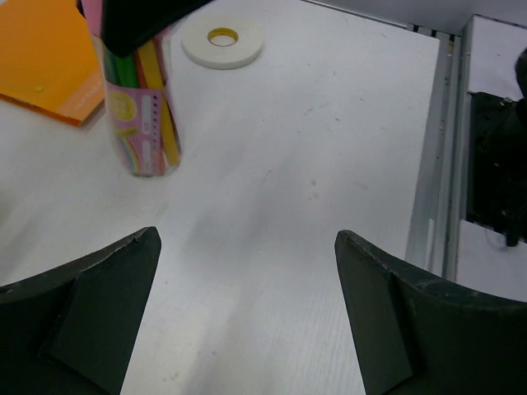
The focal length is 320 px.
Is there more horizontal room between the tube and the left edge of the photo than between it and the right edge?
Answer: no
If the tube were pushed sideways until it fit snugly against the white tape roll, which way would it travel in the photo, left or right?
Answer: right
If a vertical line through the gripper splits the frame and I delete the piece holding the white tape roll, is it the right or left piece that gets deleted?
Answer: left
